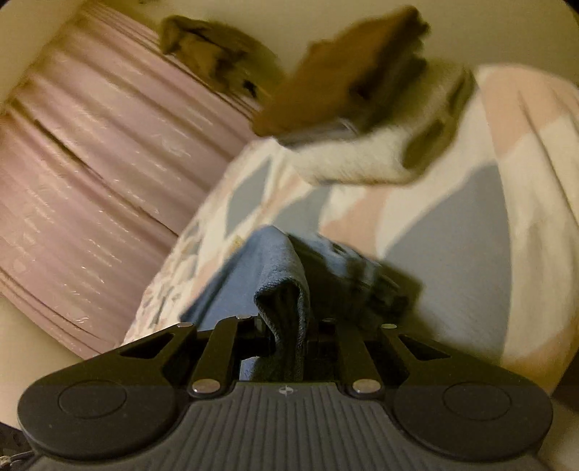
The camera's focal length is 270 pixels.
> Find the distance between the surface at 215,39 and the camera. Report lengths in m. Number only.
1.38
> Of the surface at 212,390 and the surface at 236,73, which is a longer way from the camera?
surface at 236,73
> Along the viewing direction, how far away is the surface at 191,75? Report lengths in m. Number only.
1.62
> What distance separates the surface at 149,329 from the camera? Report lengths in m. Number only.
0.84
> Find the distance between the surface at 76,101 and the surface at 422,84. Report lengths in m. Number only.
2.28
